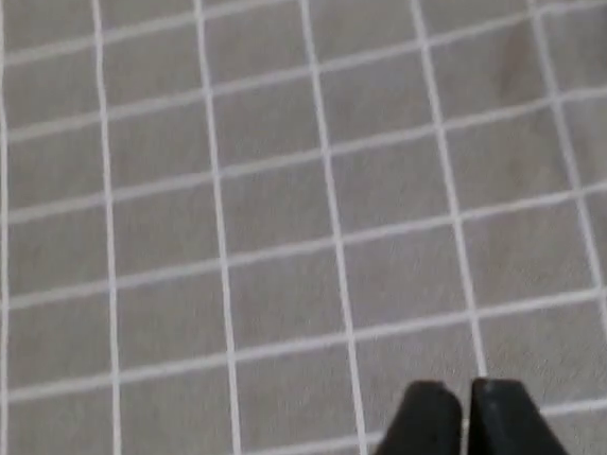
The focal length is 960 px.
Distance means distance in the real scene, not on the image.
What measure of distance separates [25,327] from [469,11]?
0.223m

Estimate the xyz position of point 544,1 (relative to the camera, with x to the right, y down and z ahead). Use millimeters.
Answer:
(97, -92, 379)

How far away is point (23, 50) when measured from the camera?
1.509 feet

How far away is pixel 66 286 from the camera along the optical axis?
0.414 metres

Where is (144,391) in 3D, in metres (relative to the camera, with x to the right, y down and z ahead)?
(-0.061, 0.064, 0.387)

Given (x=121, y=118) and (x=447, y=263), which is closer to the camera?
(x=447, y=263)

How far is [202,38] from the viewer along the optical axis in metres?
0.430

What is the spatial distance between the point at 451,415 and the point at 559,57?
0.962 ft

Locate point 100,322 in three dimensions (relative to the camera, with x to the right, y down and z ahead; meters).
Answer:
(-0.080, 0.038, 0.403)

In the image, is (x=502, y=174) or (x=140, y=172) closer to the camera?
(x=502, y=174)

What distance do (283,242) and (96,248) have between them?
8.2 centimetres

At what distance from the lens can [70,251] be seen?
16.46 inches

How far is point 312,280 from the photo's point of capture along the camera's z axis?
0.377 metres

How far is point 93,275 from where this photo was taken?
41.1 centimetres

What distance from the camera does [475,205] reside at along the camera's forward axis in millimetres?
363

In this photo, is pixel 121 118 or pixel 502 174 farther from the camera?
pixel 121 118

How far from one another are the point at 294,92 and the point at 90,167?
9.4 centimetres

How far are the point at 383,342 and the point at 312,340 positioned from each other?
1.11 inches

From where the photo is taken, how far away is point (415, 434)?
0.324 ft

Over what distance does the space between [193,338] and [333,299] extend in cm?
5.8

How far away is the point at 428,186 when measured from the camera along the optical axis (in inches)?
14.66
